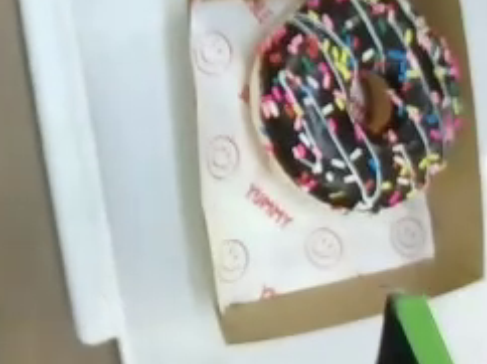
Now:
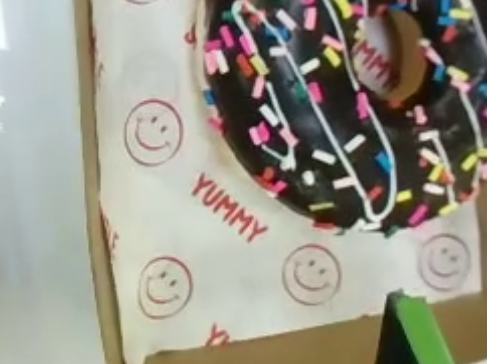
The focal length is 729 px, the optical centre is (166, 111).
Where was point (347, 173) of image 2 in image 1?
[351, 173]
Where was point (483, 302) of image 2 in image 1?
[436, 263]
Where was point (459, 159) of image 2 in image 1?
[417, 162]
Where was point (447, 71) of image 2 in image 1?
[405, 109]
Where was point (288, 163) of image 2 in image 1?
[317, 169]
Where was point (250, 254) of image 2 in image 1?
[284, 236]
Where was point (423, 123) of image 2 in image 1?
[394, 141]
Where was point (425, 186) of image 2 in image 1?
[398, 179]
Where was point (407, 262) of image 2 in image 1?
[384, 237]
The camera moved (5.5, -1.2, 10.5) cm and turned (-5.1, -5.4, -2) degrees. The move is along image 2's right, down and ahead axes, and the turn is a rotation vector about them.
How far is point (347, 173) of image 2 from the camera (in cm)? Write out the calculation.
Match in image 1: (351, 173)
Lens distortion: small
Corrected for the turn = (351, 173) rotated by (5.1, 5.4, 2) degrees = (424, 117)
Parallax in x = 424 - 347 = 77 px
Pixels from centre = 424 - 166 = 258 px
Depth = (focal length * move right - pixels from centre * move ahead) / parallax = (729 * 5.5 - 258 * 10.5) / 77 = (4009.5 - 2709) / 77 = 1300.5 / 77 = 16.9 cm
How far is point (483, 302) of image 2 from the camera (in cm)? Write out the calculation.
Match in image 1: (436, 263)
Lens distortion: too large to triangulate
Depth ≈ 20.9 cm
